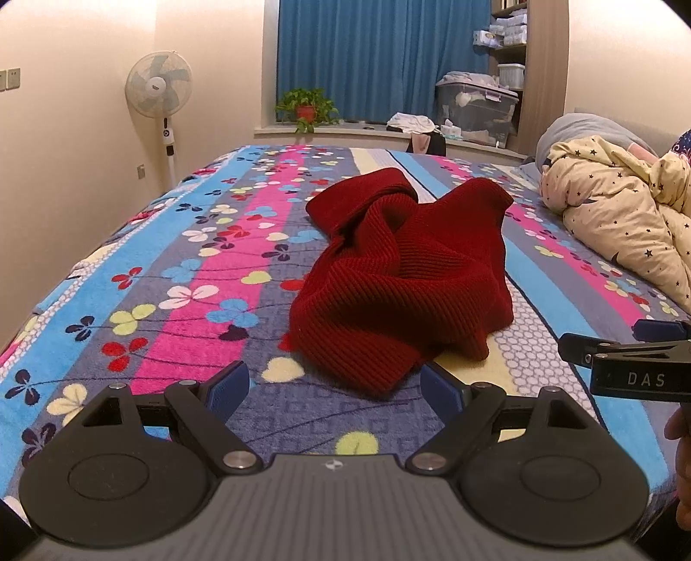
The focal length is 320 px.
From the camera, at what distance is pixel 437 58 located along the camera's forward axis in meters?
2.125

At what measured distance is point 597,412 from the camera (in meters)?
0.263

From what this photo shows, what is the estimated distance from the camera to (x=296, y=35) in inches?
80.24

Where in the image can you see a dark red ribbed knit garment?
[397, 276]

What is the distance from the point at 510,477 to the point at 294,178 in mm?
1028

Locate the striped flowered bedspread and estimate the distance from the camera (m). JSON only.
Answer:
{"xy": [164, 276], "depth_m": 0.457}

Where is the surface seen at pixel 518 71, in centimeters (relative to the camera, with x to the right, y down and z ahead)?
(142.5, -169.7, 177.8)

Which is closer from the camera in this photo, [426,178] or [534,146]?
[426,178]

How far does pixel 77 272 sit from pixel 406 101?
2.687 meters

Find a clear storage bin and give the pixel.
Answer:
(475, 108)

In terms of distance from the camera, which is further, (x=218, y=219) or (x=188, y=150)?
(x=188, y=150)

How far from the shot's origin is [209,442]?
0.211 feet

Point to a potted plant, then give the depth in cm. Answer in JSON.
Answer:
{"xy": [307, 108], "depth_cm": 201.7}

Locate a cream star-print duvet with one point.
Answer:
(622, 207)

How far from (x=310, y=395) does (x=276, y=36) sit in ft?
9.106

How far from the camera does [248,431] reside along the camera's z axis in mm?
256

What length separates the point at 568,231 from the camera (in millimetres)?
828

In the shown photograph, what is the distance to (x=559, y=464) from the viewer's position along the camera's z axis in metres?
0.049

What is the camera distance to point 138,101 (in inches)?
56.24

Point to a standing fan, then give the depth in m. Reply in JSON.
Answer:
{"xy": [159, 91], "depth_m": 1.415}

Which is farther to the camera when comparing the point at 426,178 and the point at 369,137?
the point at 369,137

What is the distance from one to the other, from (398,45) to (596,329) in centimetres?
268.0

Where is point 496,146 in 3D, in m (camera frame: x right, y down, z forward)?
(1.219, -1.083, 2.053)
